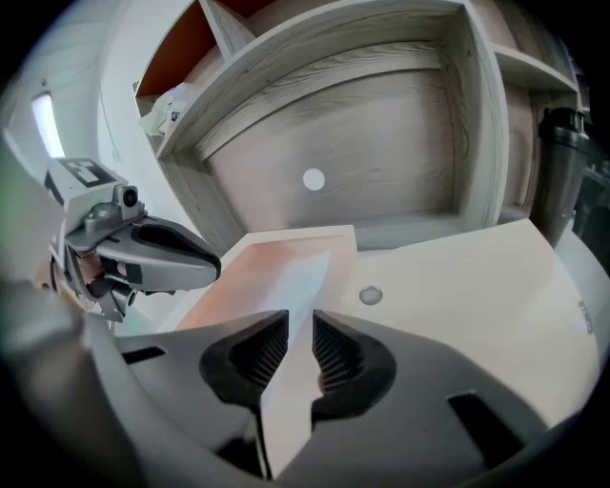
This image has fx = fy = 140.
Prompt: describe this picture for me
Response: a fisheye view of a grey gripper with black fingers around a pale sheet over a light surface, with another gripper on the left and wooden shelves behind.

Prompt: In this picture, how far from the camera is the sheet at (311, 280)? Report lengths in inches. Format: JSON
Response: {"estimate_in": 8.7}

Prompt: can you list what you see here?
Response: there's a gripper with black ribbed fingers, a second grey gripper with a black and white marker, a pale sheet, wooden shelves, a dark bottle-like container and a ceiling light.

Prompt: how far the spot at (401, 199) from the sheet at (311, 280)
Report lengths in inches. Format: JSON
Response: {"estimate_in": 10.1}

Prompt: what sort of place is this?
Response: it looks like an indoor spot at a pale desk or table with wooden shelving behind it.

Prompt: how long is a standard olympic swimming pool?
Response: 50 metres

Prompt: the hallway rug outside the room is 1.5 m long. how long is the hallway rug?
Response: 1.5 m

